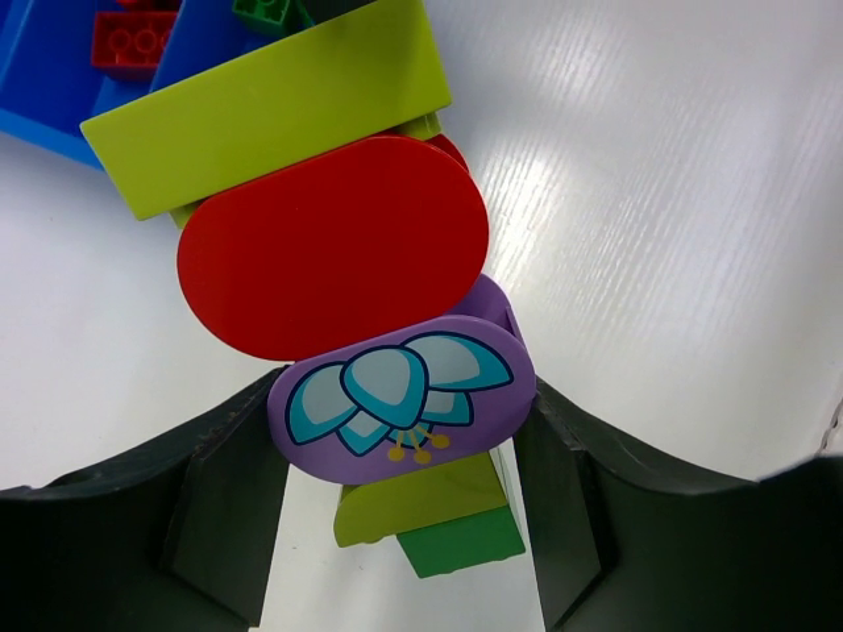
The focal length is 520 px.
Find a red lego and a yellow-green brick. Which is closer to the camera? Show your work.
Red lego: at (132, 40), depth ≈ 29.9 cm
Yellow-green brick: at (264, 112), depth ≈ 8.8 cm
Compare the depths: 8.8 < 29.9
Closer to the camera: yellow-green brick
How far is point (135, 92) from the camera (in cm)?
31.8
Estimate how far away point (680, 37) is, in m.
0.278
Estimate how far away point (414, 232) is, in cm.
9.9
